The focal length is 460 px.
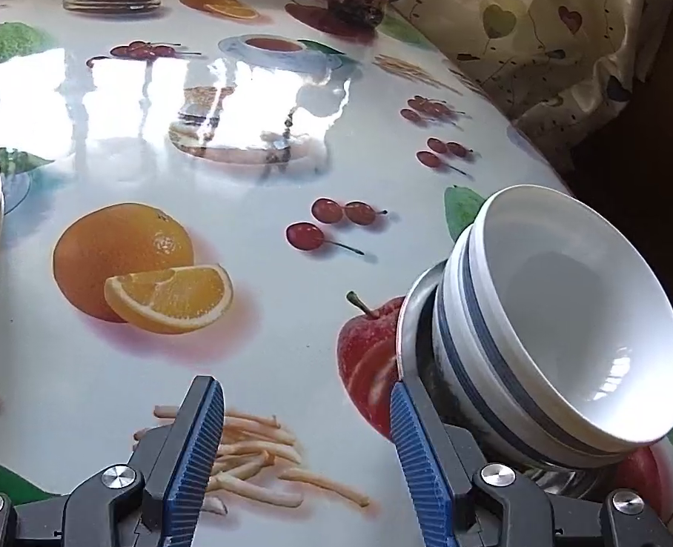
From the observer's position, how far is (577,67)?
613 millimetres

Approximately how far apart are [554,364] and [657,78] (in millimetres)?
999

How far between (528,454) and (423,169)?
22.7cm

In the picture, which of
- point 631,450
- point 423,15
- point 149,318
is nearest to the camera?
point 631,450

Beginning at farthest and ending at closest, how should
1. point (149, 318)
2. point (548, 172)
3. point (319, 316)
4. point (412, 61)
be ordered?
1. point (412, 61)
2. point (548, 172)
3. point (319, 316)
4. point (149, 318)

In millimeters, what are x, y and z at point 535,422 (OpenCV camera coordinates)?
(58, 43, 119)

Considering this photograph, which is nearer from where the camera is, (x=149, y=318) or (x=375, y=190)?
(x=149, y=318)

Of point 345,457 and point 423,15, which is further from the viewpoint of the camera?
point 423,15

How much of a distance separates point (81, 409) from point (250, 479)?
67 millimetres

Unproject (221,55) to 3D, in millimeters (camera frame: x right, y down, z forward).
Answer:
(-86, -170, 316)

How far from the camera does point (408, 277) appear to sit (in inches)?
9.57

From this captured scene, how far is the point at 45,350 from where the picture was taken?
147 millimetres

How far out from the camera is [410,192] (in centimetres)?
29.0

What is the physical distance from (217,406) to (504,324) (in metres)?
0.081

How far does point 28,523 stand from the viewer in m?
0.059

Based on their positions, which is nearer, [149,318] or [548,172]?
[149,318]

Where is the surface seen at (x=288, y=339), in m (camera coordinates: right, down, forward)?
(-0.020, 0.029, 0.194)

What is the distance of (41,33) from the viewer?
0.261m

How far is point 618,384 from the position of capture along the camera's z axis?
16.4 cm

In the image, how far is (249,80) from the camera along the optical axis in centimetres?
30.6

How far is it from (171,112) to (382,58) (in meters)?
0.248

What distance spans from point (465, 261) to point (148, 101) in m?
0.217

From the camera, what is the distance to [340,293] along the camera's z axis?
220 millimetres
